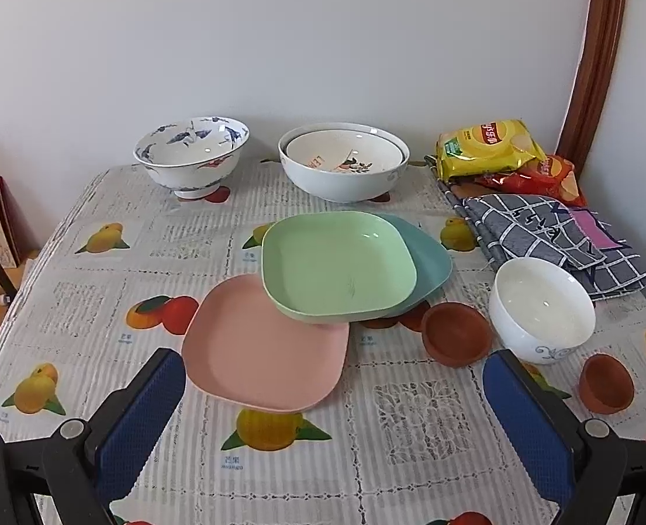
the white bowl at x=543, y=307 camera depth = 0.341 metres
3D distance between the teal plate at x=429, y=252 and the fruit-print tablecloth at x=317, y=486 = 0.284 metres
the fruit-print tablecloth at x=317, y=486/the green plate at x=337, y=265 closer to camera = The fruit-print tablecloth
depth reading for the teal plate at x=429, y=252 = 0.411 metres
